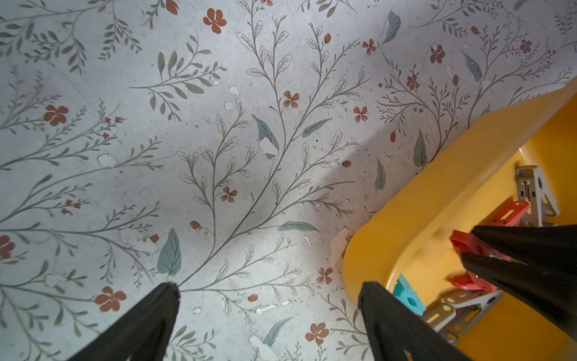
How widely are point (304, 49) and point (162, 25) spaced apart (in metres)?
0.110

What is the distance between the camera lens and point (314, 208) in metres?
0.172

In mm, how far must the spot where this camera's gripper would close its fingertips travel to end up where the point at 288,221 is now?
76

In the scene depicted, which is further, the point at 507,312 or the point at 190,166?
the point at 507,312

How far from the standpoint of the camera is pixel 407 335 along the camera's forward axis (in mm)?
65

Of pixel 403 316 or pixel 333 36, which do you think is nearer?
pixel 403 316

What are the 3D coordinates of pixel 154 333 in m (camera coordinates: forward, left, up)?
(0.078, 0.048, -0.056)

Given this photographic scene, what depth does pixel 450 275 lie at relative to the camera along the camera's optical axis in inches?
7.19

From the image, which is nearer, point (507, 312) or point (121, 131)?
point (121, 131)

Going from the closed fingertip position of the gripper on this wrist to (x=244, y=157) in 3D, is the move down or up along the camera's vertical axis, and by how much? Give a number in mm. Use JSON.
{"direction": "up", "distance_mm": 66}

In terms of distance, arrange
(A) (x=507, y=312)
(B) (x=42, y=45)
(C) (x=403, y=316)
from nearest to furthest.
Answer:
(C) (x=403, y=316)
(B) (x=42, y=45)
(A) (x=507, y=312)

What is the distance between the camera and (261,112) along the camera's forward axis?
0.165m

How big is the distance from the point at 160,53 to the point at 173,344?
208 mm

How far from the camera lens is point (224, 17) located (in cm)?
15.9

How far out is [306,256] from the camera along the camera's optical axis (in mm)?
172

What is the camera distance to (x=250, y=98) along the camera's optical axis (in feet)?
0.536

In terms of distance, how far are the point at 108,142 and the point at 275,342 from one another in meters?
0.196

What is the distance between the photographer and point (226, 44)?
0.524 feet

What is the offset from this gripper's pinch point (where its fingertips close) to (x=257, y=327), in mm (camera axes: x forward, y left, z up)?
(71, 18, -64)

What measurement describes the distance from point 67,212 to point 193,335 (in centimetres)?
12.6

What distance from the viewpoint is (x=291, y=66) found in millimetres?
167

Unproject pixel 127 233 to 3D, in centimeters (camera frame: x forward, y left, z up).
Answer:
(15.1, 11.3, -3.8)

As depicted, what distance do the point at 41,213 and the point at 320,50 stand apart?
0.238 meters

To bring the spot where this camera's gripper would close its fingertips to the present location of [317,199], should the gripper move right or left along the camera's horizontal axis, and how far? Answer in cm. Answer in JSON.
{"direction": "right", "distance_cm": 3.2}

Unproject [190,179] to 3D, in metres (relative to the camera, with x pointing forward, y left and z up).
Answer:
(0.158, 0.069, 0.000)

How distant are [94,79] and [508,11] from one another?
36.6 centimetres

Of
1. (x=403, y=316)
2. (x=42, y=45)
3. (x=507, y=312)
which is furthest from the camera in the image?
(x=507, y=312)
